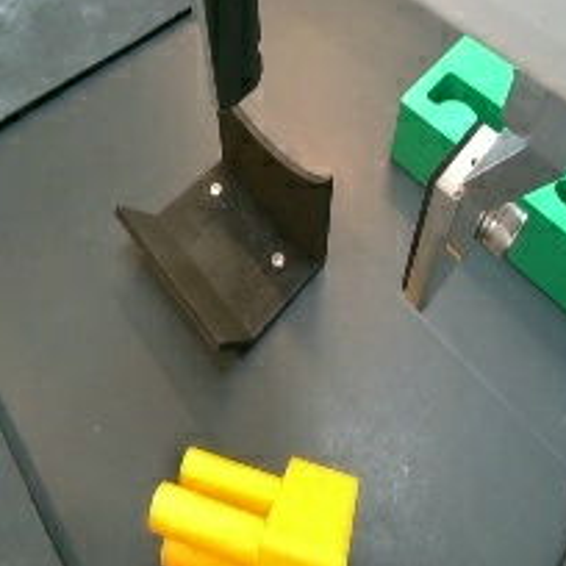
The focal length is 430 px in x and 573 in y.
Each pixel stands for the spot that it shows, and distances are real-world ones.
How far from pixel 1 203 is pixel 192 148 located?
0.163 meters

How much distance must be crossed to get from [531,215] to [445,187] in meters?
0.242

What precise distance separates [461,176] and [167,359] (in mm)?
248

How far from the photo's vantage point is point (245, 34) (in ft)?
0.510

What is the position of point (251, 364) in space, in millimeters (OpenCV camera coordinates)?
(-22, 43, 308)

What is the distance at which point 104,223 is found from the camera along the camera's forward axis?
0.361m

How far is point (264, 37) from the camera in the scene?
1.528ft

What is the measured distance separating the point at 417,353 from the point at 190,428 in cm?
16.2

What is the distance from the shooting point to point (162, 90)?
43.0 centimetres

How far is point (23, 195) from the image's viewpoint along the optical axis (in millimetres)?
375

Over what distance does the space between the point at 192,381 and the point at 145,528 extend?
2.87 inches

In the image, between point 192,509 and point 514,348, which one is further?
point 514,348

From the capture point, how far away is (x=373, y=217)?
361 mm

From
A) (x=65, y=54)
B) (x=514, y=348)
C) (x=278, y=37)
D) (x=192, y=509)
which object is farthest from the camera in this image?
(x=278, y=37)

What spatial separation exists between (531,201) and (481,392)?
4.33 inches

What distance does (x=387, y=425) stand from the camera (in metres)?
0.288

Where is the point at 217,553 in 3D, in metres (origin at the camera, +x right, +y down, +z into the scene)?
(-0.032, 0.099, 0.217)

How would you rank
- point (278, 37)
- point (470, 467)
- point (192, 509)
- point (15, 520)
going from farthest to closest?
point (278, 37)
point (470, 467)
point (15, 520)
point (192, 509)

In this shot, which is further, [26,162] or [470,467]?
[26,162]

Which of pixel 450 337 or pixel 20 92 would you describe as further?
pixel 20 92

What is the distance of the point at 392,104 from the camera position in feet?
1.380

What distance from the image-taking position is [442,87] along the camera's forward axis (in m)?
0.370

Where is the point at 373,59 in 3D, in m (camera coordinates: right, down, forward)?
(0.096, -0.179, 0.449)
